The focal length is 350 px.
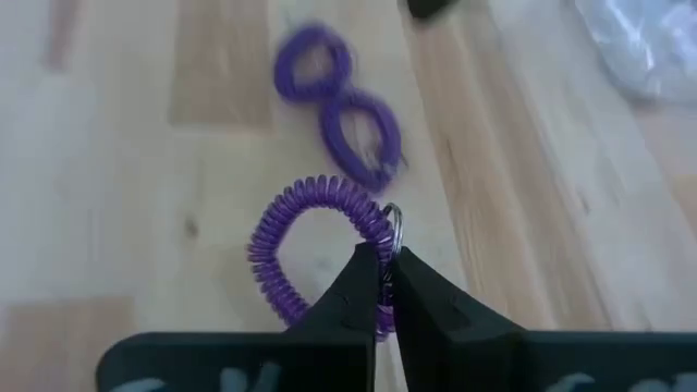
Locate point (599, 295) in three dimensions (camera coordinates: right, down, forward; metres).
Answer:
(0.131, 0.051, 0.184)

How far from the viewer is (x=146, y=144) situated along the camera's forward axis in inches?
5.97

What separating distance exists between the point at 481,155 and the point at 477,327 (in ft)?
0.525

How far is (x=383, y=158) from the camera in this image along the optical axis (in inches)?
6.94

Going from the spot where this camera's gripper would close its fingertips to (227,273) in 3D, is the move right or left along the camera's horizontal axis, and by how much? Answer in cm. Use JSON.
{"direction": "left", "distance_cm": 5.9}

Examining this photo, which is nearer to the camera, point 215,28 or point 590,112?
point 215,28

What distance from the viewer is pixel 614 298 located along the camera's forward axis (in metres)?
0.186

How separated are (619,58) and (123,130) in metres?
0.356

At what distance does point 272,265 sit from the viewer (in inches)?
4.79

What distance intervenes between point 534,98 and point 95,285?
0.261 meters

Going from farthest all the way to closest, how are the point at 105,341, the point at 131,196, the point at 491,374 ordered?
the point at 131,196
the point at 105,341
the point at 491,374

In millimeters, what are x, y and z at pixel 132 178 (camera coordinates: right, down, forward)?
(-90, -8, 144)

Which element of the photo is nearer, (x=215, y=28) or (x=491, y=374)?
(x=491, y=374)

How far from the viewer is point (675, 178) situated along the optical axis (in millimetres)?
243

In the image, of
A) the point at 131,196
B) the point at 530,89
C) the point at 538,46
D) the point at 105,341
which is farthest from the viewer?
the point at 538,46

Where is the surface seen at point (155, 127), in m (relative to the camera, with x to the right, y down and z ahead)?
(-0.087, -0.031, 0.156)

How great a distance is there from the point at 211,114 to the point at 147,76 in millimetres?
35

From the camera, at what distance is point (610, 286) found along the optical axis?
0.619 ft

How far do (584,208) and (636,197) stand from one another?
0.158 ft

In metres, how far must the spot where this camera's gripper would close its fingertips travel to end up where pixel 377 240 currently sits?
0.008

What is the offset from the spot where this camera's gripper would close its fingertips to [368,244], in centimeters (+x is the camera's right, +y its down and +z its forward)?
(-0.5, -0.5, -0.4)

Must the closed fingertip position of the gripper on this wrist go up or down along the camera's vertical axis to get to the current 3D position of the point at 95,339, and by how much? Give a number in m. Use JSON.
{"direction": "down", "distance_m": 0.030}

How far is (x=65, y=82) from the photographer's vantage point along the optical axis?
0.153 meters

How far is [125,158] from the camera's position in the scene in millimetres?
147

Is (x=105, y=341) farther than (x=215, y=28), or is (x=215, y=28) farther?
(x=215, y=28)

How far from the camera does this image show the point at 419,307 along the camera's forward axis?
7.0 cm

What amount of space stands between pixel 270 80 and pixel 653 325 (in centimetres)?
24.1
